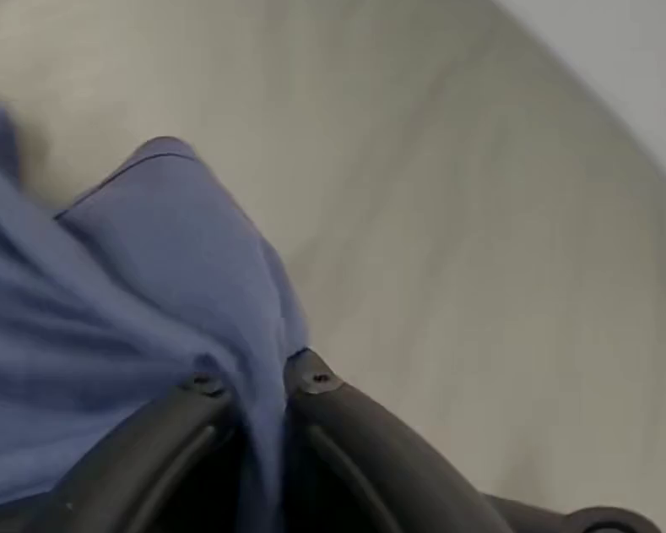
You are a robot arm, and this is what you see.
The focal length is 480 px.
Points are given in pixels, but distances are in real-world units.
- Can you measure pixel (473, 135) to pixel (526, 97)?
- 21.0 cm
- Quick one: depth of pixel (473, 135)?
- 53.7 cm
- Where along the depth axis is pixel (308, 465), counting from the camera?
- 8.7 cm
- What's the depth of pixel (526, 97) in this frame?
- 66.8 cm
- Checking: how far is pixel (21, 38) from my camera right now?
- 28.6 cm
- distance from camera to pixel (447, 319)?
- 40.3 cm
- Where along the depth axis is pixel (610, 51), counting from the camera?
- 80.9 cm
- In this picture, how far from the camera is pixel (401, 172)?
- 44.3 cm
